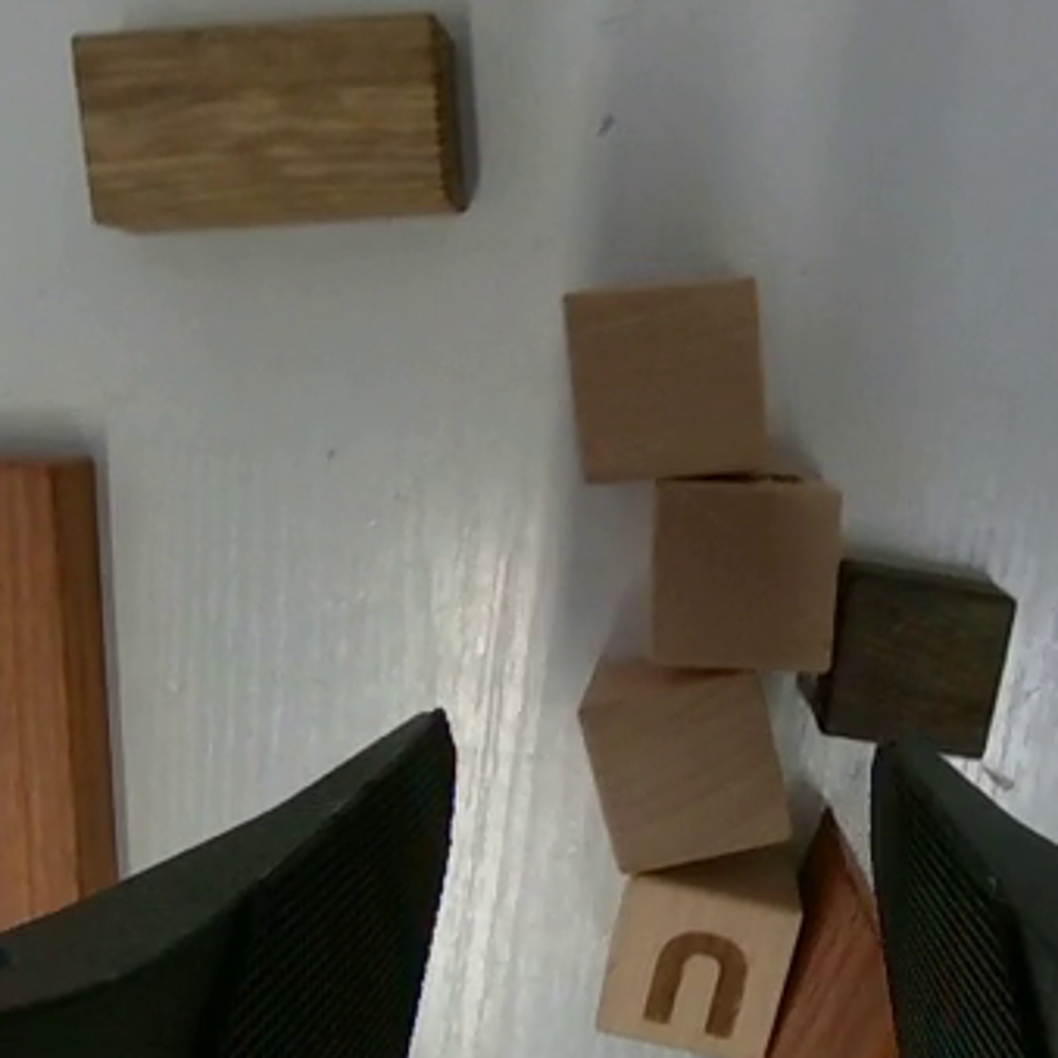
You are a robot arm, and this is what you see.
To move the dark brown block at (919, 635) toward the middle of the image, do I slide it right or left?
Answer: left
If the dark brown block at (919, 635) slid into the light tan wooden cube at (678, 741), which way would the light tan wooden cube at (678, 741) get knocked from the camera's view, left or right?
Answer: left
